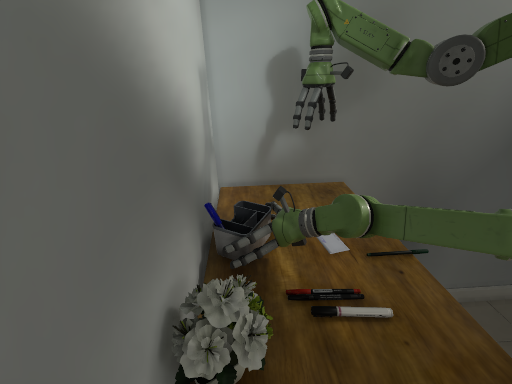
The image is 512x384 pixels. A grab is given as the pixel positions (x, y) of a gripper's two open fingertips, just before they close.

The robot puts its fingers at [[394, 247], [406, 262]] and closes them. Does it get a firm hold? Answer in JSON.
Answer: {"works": true}

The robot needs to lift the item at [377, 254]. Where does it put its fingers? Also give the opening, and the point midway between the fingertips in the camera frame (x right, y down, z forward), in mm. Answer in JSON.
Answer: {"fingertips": [[392, 248], [405, 261]], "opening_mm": 44, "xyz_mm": [329, 144, 555]}

